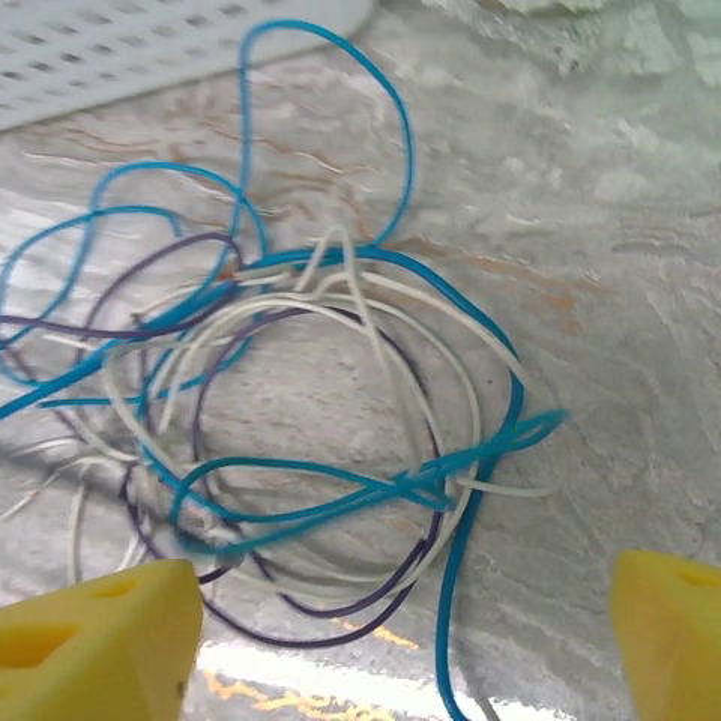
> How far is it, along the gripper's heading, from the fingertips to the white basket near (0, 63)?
11.8cm
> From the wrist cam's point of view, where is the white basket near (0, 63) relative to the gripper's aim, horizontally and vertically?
11.4cm to the left; 7.8cm up
